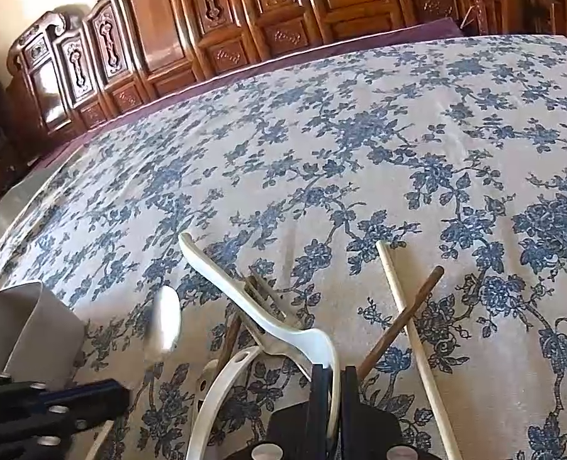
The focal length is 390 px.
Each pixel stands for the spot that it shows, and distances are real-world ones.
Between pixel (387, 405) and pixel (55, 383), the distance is 23.4 cm.
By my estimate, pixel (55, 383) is 23.4 cm from the camera.
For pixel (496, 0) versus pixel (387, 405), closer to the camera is pixel (387, 405).
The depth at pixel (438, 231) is 22.6 cm.
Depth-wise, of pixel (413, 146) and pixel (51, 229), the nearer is pixel (413, 146).
